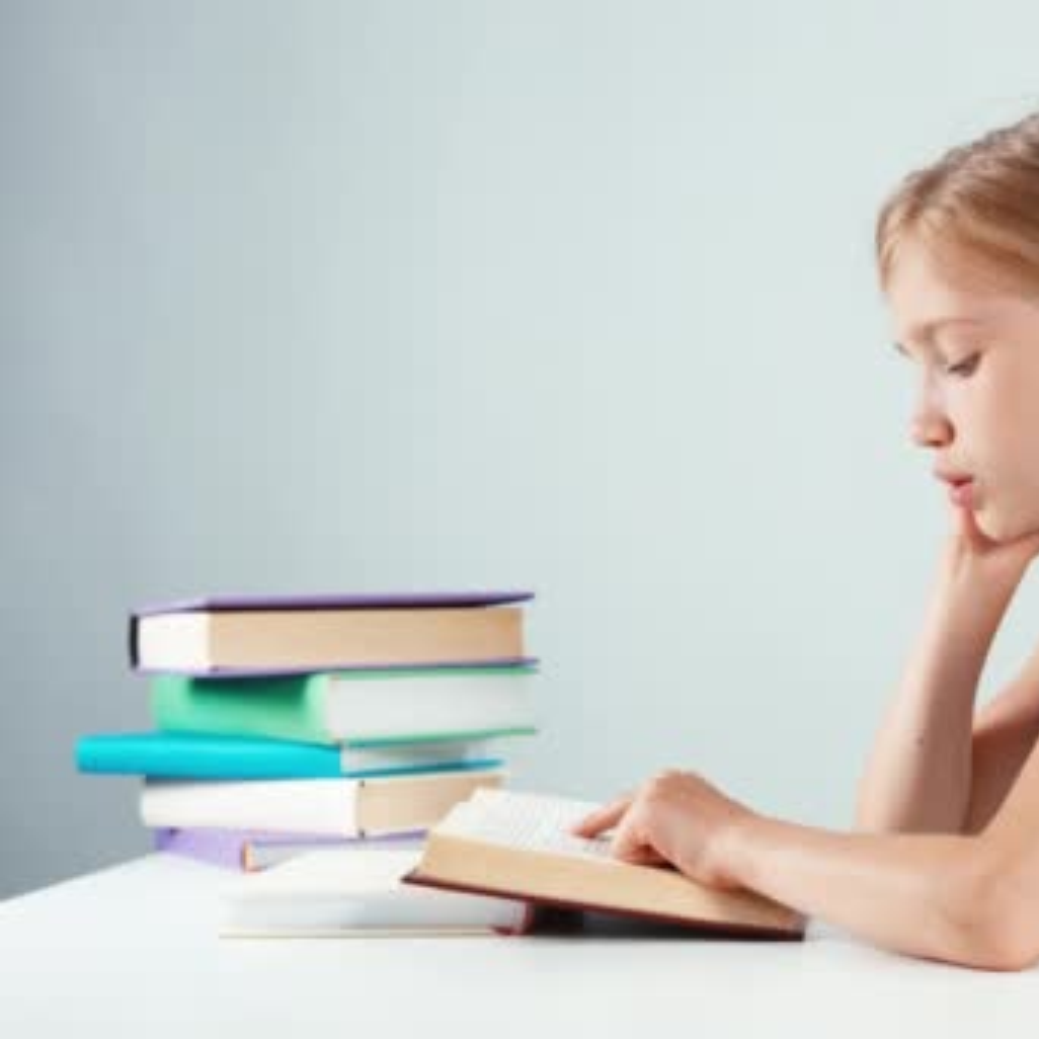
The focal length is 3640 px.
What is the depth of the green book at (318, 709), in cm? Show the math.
Edges: (151, 712), (534, 702)
Actual span ≈ 20.6 cm
Span in pixels = √((534 - 151)² + (712 - 702)²) = 383 px
Depth = focal length · actual span / span in pixels = 3640 · 20.6 / 383 = 195.8 cm
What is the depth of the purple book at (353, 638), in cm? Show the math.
Edges: (126, 638), (527, 630)
Actual span ≈ 21.2 cm
Span in pixels = √((527 - 126)² + (638 - 630)²) = 401 px
Depth = focal length · actual span / span in pixels = 3640 · 21.2 / 401 = 192.4 cm
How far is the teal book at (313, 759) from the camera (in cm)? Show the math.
Edges: (72, 751), (500, 762)
Actual span ≈ 22.7 cm
Span in pixels = √((500 - 72)² + (762 - 751)²) = 428 px
Depth = focal length · actual span / span in pixels = 3640 · 22.7 / 428 = 193.1 cm
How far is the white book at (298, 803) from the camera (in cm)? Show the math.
Edges: (139, 799), (500, 785)
Actual span ≈ 19.1 cm
Span in pixels = √((500 - 139)² + (799 - 785)²) = 361 px
Depth = focal length · actual span / span in pixels = 3640 · 19.1 / 361 = 192.6 cm
